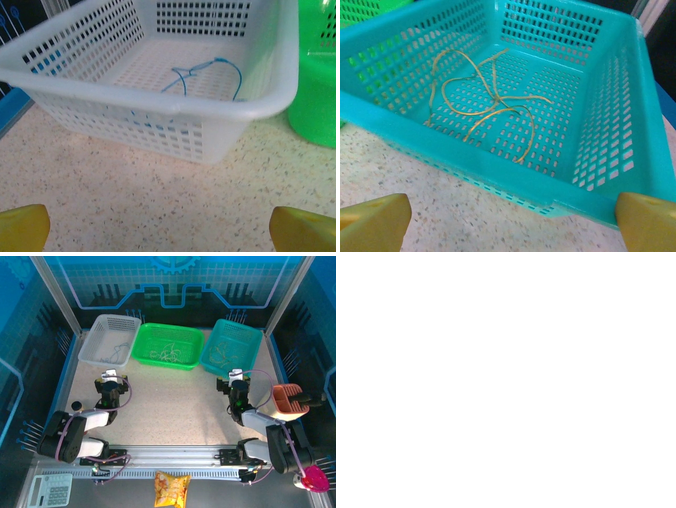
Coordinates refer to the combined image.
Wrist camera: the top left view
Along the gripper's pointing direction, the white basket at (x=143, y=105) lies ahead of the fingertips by 2 inches.
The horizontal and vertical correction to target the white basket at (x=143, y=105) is 0 inches left and 1 inch up.
